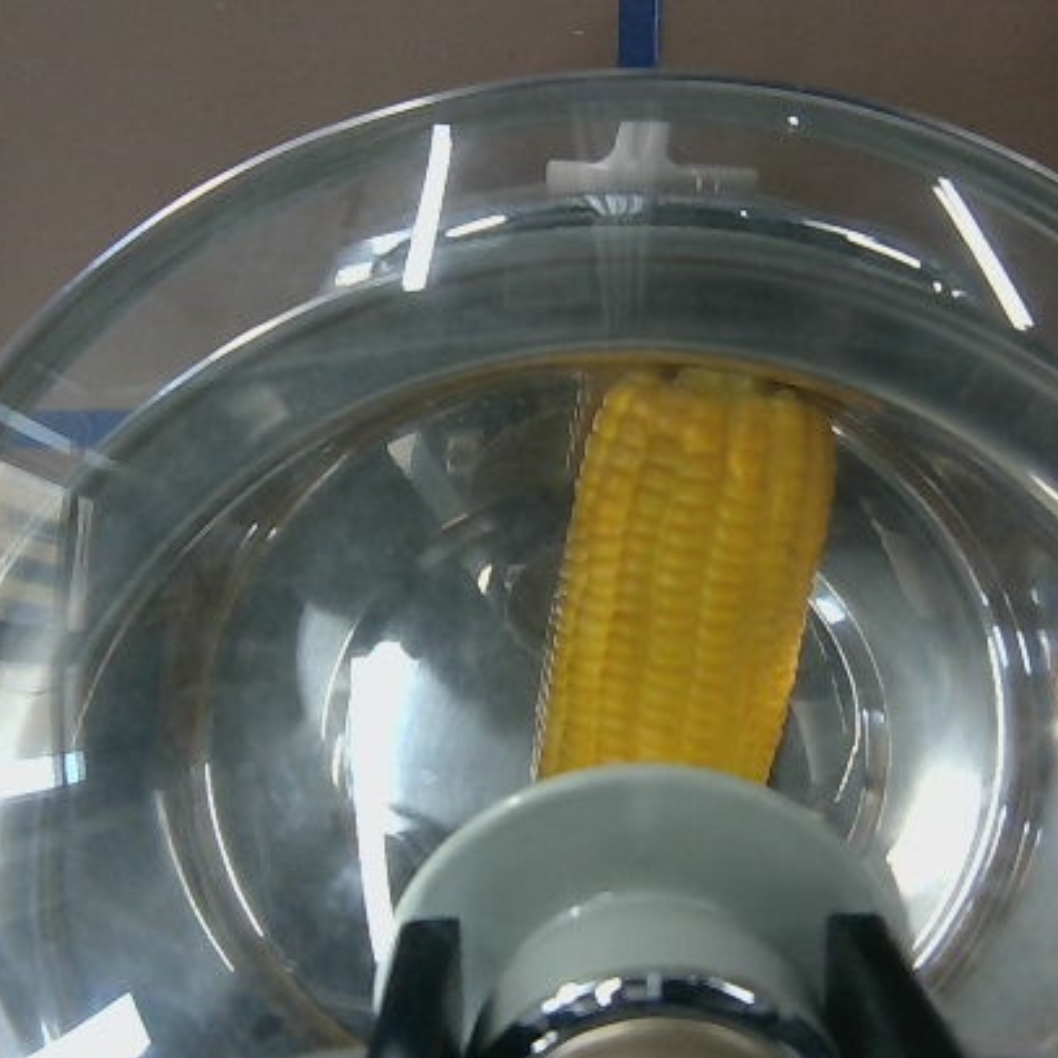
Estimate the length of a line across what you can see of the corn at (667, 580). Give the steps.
Actual size ≈ 4.8 cm
Opposite edges: (565, 561), (807, 607)
Size in pixels = √((807 − 565)² + (607 − 561)²) = 246 px
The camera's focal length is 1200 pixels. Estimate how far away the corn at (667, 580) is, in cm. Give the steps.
Distance from the camera = focal length × actual size ÷ size in pixels = 1200 × 4.8 ÷ 246 = 23.4 cm
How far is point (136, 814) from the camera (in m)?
0.229
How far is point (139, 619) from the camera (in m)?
0.206
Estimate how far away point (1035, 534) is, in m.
0.234
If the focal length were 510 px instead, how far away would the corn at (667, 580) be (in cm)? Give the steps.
Distance from the camera = focal length × actual size ÷ size in pixels = 510 × 4.8 ÷ 246 = 10.0 cm
